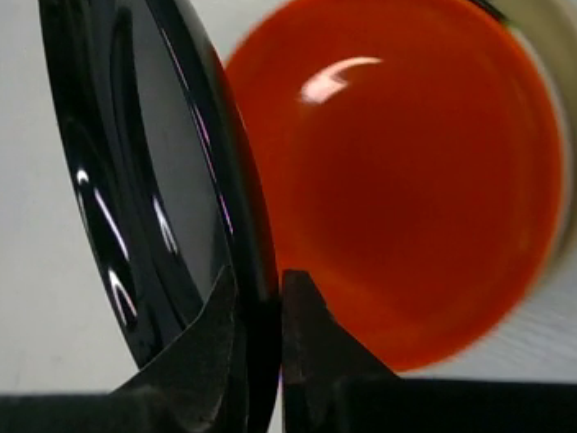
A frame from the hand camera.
In this image, is pixel (153, 382) over 2 inches away from the camera? Answer in JSON. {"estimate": true}
Which is further into the scene, pixel (515, 269) or pixel (218, 173)? Answer in JSON. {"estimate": "pixel (515, 269)"}
Please determine how far apart pixel (218, 173) and pixel (563, 4) are. Give it in inches. Answer in JSON. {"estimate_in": 5.8}
